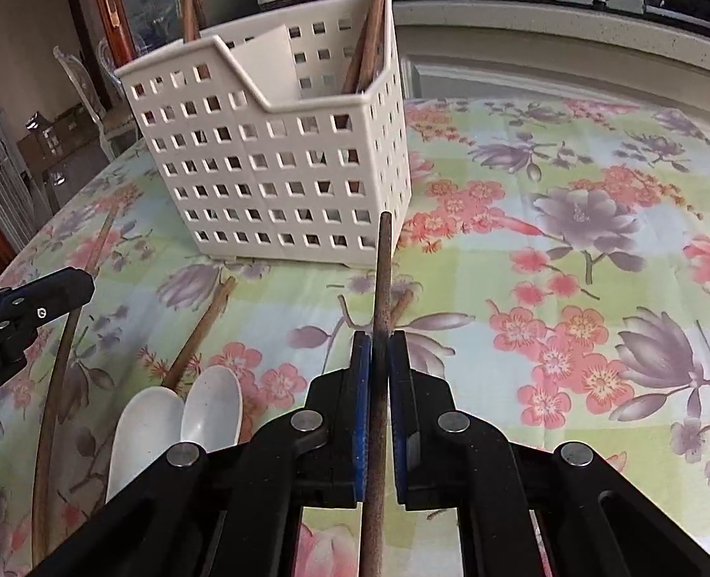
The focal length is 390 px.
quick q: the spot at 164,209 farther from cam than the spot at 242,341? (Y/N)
Y
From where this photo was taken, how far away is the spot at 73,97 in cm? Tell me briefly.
Roughly 417.9 cm from the viewpoint.
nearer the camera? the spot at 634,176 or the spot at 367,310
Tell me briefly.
The spot at 367,310, it seems.
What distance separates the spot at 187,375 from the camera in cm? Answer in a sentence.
It's roughly 20.5 cm from the lens.
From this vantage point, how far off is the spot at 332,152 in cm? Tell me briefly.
Depth: 18.0 cm.
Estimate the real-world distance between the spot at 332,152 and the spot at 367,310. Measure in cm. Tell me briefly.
Estimated: 8.7 cm.
